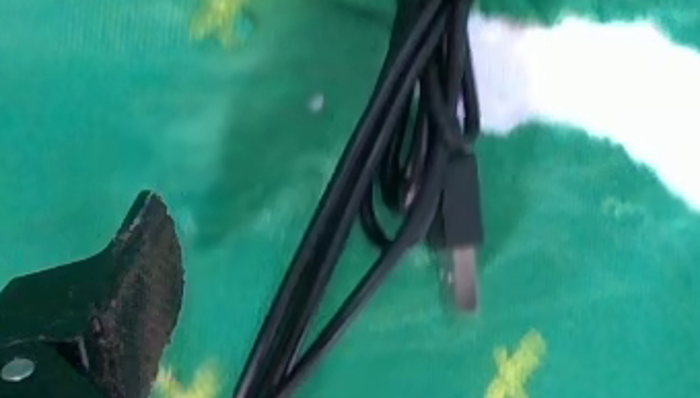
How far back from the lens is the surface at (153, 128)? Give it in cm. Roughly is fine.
22
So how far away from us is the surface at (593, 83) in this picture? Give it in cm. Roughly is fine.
22
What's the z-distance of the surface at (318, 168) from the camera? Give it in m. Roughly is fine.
0.22
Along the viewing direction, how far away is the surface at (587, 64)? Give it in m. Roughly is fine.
0.22
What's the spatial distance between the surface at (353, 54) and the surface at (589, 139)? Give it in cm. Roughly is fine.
6
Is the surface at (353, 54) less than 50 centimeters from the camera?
yes
